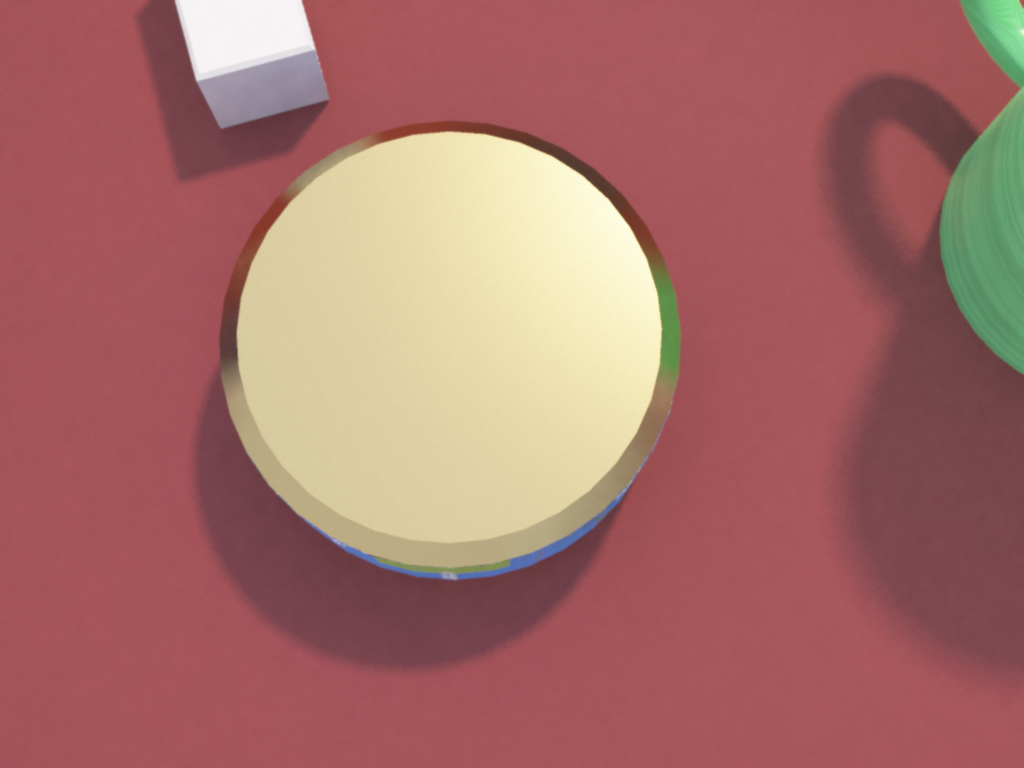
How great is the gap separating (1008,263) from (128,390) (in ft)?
0.576

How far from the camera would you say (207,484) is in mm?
276

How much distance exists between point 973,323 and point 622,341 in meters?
0.084

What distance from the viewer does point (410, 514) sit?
0.787 ft

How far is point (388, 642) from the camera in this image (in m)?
0.270

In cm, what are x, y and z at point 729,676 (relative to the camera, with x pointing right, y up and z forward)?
(4.3, -5.8, 26.9)

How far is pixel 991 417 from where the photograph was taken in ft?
0.919

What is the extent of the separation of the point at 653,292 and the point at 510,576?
65 millimetres

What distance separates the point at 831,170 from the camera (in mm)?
292

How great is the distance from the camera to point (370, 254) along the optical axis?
9.85 inches

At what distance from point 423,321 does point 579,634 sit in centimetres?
7.1

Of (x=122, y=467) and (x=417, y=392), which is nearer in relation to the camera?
(x=417, y=392)

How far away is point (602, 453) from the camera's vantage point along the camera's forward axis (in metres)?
0.243

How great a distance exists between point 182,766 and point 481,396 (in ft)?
0.311

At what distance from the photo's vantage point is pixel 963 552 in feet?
0.899

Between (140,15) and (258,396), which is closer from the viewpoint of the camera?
(258,396)

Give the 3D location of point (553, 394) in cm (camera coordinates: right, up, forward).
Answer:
(0.7, -0.2, 24.5)

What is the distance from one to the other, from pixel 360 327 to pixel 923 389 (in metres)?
0.118

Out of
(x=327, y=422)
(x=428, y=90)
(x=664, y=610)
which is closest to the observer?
(x=327, y=422)

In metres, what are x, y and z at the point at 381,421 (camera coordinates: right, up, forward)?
(-0.023, -0.007, 0.244)

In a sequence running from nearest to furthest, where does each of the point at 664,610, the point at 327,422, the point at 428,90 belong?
the point at 327,422
the point at 664,610
the point at 428,90

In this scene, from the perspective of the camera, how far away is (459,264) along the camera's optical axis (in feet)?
0.820
